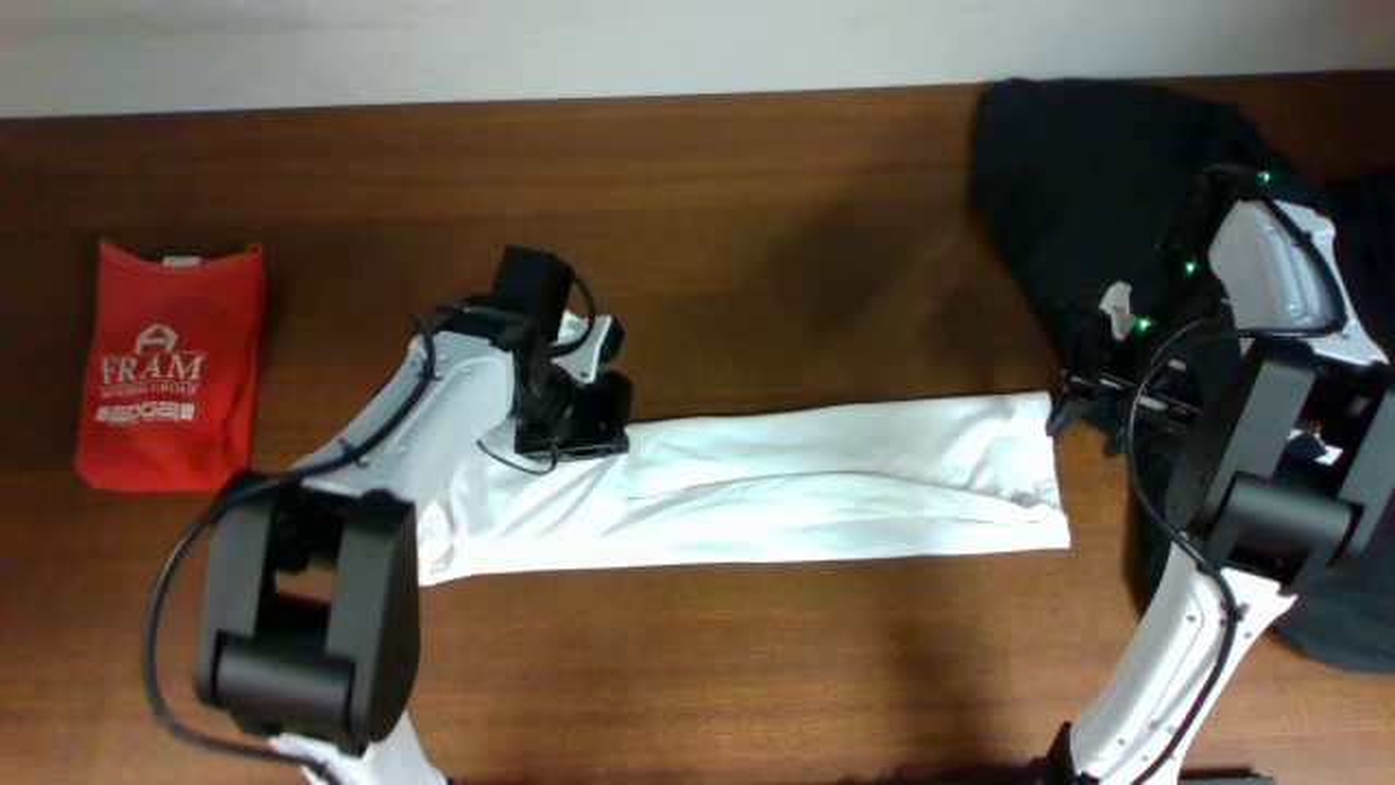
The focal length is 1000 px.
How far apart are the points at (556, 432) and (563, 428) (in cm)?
0.7
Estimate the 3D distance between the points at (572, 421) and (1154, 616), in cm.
43.9
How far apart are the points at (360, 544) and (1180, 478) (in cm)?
47.7
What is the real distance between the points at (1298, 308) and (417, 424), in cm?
51.8
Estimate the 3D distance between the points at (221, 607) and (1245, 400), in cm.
54.5
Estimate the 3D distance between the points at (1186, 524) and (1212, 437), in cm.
5.3
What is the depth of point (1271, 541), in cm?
56.7
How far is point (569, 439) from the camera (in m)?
0.806
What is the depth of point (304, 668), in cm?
47.6
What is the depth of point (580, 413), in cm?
79.6
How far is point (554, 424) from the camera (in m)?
0.780
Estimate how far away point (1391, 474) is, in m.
0.543
